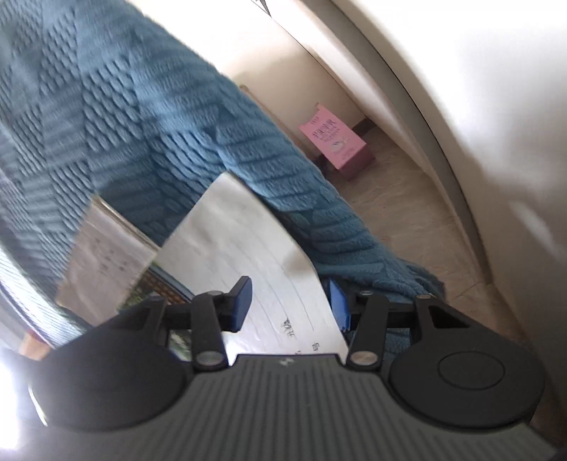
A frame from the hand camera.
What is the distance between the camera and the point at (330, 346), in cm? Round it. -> About 16 centimetres.
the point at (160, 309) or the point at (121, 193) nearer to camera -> The point at (160, 309).
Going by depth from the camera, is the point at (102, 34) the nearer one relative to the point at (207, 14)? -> Yes.
